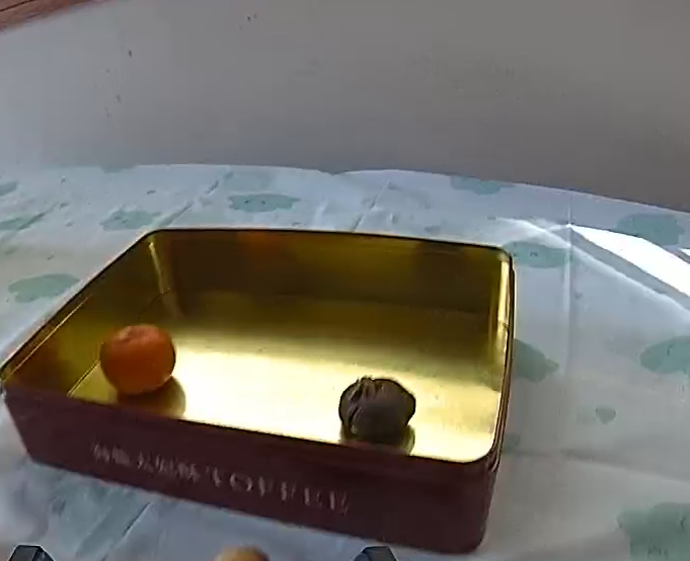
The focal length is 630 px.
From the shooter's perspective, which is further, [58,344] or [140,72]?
[140,72]

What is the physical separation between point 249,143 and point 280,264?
17.14 inches

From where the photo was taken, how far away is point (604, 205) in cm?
52.0

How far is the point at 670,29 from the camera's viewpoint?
0.543 meters

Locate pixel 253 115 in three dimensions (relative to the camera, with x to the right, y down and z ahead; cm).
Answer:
(-10.7, -21.1, 77.2)

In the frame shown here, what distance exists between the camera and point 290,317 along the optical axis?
0.390 m

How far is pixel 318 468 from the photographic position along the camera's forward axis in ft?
0.741

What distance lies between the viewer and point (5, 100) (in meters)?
0.906

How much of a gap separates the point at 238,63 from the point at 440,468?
649mm

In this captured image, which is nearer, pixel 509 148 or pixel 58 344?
pixel 58 344

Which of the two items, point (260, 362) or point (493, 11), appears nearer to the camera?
point (260, 362)

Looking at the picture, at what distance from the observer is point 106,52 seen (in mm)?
797

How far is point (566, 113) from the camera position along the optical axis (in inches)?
24.81

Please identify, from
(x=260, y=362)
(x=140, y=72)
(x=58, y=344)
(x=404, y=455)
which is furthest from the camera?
(x=140, y=72)

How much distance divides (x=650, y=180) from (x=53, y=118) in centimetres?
84.0

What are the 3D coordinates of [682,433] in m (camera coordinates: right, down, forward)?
(0.179, 0.068, 0.284)

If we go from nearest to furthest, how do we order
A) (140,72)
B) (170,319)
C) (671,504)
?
1. (671,504)
2. (170,319)
3. (140,72)

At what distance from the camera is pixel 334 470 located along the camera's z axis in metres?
0.225

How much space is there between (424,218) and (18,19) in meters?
0.713

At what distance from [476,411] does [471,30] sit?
46.9cm

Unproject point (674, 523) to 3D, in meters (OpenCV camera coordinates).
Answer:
(0.152, 0.095, 0.235)

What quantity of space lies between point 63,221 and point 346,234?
0.347m

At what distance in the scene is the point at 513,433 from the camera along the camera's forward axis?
0.954 ft
